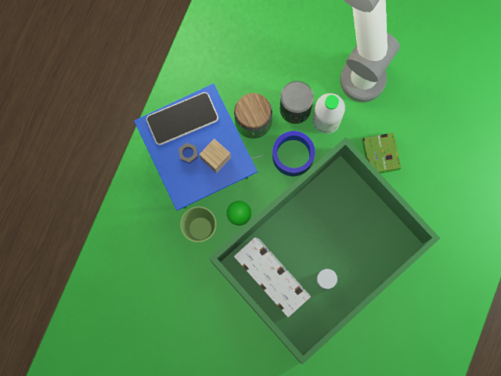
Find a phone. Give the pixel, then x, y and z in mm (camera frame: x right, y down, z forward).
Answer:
[182, 118], at (-151, -152, 1944)

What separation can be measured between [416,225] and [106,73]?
1.213 metres

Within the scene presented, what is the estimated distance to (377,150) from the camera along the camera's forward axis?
79.91 inches

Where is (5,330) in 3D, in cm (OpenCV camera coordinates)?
(-72.1, 41.8, 259.8)

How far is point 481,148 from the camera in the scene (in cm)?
205.6

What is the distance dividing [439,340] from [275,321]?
371mm

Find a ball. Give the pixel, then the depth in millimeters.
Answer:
[239, 213], 1978 millimeters

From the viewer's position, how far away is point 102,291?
2.007 m

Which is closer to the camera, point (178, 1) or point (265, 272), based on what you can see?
point (265, 272)

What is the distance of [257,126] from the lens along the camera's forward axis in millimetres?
1967

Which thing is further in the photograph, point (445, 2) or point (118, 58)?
point (118, 58)

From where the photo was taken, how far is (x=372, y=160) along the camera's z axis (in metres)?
2.026

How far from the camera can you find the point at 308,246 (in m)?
2.017

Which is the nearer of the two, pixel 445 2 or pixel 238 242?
pixel 238 242

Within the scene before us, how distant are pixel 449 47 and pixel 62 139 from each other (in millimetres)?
1220

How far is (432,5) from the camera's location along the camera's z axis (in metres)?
2.118

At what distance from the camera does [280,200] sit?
6.292ft

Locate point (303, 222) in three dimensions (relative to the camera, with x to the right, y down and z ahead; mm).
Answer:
(121, 78, 2027)

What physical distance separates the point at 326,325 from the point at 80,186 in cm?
101.8
